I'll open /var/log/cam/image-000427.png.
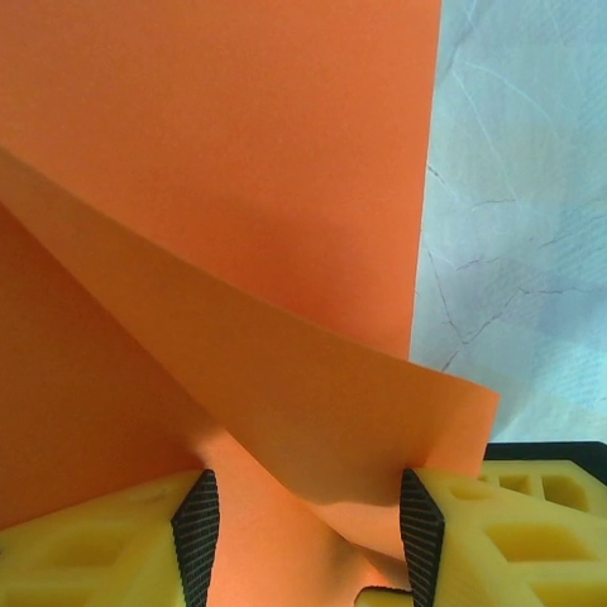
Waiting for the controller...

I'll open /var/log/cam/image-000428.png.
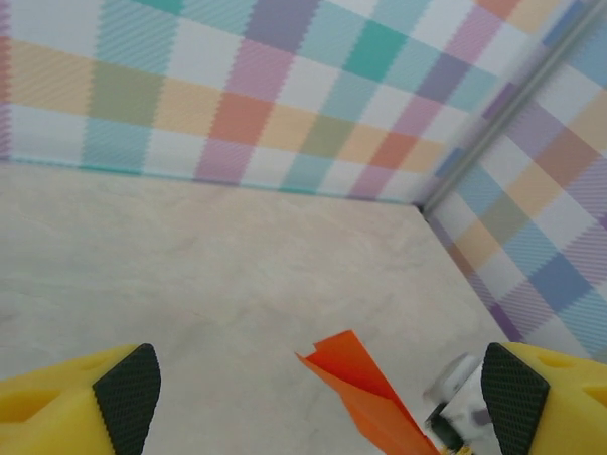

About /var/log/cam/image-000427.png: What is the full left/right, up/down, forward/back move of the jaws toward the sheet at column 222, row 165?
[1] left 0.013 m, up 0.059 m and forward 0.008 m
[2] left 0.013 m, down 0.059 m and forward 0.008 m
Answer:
[1] left 0.013 m, up 0.059 m and forward 0.008 m
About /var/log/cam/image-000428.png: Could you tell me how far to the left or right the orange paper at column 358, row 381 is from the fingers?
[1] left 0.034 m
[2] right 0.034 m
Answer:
[2] right 0.034 m
